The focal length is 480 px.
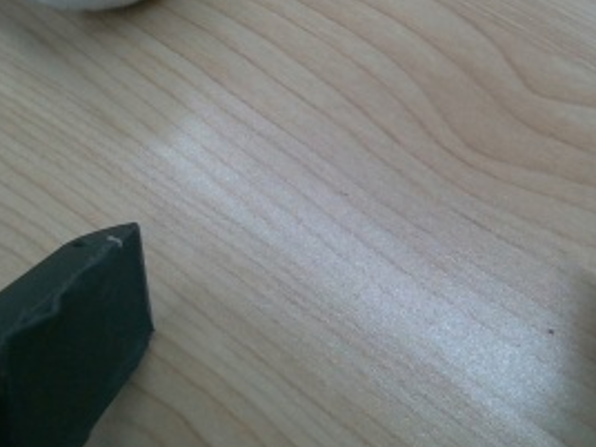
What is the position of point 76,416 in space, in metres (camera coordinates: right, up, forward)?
(-0.030, -0.027, 0.069)

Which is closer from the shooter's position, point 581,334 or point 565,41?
point 581,334

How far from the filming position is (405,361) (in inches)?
3.72

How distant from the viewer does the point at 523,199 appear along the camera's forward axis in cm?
10.7

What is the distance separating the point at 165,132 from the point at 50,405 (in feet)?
0.24

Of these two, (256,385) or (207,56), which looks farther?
(207,56)

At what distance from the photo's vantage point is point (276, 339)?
99 mm

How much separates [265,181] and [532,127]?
67 mm

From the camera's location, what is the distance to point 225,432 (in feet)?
0.30

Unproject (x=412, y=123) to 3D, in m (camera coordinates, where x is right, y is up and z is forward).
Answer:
(0.029, 0.025, 0.117)

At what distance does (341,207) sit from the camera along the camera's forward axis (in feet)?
0.36

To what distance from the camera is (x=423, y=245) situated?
0.341 feet

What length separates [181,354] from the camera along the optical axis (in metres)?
0.10

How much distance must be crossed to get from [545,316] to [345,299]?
0.136ft

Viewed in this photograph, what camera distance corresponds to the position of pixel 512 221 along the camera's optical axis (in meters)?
0.10

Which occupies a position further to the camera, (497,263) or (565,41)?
(565,41)

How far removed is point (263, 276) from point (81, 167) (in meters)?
0.05

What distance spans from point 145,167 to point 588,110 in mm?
111

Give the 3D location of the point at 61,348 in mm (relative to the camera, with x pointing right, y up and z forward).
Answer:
(-31, -16, 66)

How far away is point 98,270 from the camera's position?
0.07 meters
